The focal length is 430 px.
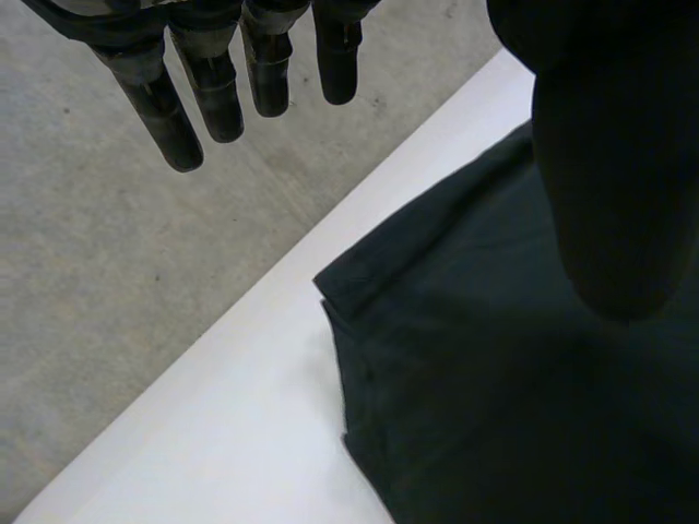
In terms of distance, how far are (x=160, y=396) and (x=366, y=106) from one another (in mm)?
508

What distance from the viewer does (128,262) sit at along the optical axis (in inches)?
22.16

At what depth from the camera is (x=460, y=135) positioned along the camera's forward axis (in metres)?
0.522

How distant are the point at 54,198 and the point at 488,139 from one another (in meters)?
0.516

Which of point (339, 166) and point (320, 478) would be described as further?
point (339, 166)

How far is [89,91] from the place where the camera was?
1.710ft

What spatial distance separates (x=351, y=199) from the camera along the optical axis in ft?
2.096

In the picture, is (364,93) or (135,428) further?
(364,93)

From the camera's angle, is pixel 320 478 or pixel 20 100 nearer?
pixel 320 478

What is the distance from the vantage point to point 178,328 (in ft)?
1.966

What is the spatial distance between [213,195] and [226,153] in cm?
6.2

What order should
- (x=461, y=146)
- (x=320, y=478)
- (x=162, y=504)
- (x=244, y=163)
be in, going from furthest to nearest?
1. (x=244, y=163)
2. (x=461, y=146)
3. (x=162, y=504)
4. (x=320, y=478)

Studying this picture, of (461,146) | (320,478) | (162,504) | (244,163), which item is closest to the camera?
(320,478)

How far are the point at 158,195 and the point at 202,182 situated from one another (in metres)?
0.059

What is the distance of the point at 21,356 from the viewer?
528 mm

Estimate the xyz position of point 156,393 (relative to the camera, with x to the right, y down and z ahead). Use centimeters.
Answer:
(-24.7, 16.4, 54.4)

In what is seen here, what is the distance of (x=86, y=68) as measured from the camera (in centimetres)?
51.7

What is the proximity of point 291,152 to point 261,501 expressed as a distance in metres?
0.489

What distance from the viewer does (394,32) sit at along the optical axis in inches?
26.51

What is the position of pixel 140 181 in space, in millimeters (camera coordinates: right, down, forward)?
(-274, -110, 557)

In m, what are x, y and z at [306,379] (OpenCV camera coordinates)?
(-0.034, 0.087, 0.327)

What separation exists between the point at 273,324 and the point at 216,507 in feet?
0.667

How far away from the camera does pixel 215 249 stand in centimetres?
60.7
